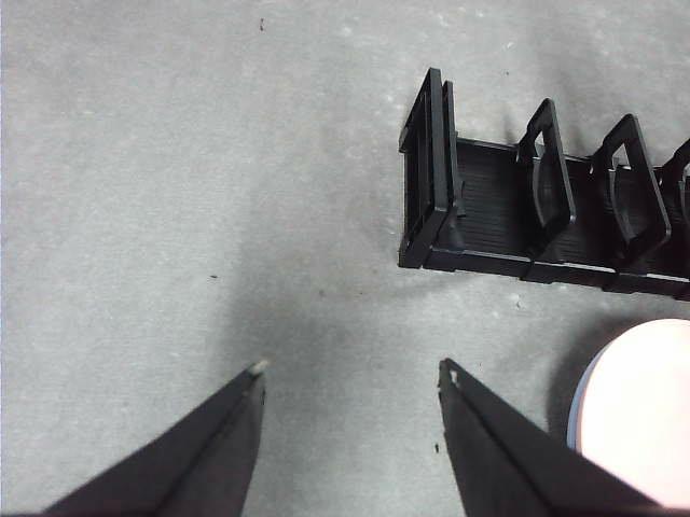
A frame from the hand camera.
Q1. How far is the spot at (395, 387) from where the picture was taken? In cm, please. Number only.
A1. 31.7

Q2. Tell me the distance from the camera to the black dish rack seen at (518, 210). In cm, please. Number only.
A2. 39.3

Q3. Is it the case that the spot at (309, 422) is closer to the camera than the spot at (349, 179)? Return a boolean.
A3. true

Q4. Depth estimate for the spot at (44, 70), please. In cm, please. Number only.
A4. 37.9

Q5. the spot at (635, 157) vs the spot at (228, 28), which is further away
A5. spot at (228, 28)

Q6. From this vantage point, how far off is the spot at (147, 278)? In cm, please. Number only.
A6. 32.0

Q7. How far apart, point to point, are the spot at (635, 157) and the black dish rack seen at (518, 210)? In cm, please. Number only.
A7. 8.8

